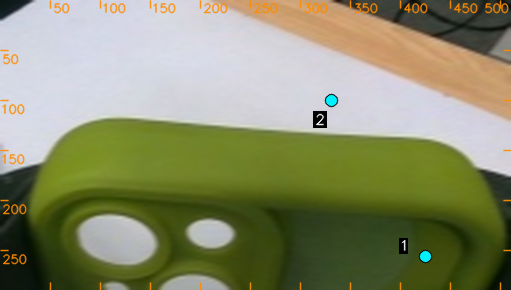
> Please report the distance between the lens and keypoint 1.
About 7.9 centimeters
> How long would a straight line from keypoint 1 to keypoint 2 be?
About 35.0 centimeters
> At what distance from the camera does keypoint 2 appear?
About 42.3 centimeters
